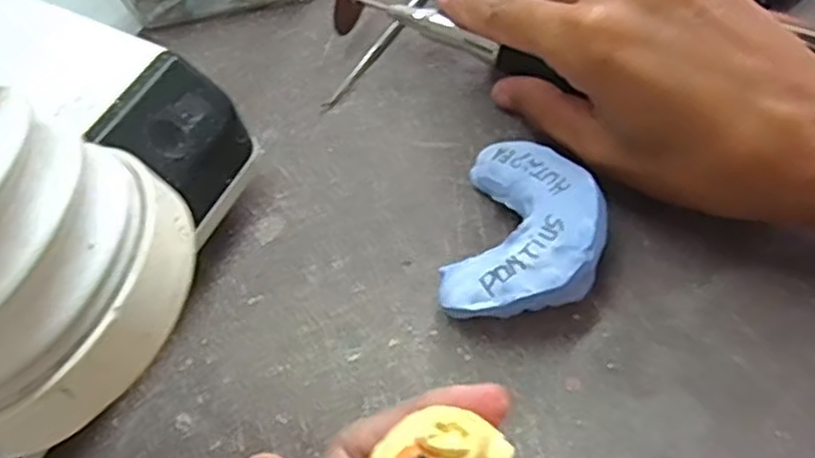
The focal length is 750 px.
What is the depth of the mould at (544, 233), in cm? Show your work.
Edges: (518, 139), (518, 315)
Real size: about 6.2 cm
Size in the image = 315 - 139 = 176 px
Distance = focal length * real size / size in the image = 750 * 6.2 / 176 = 26.4 cm
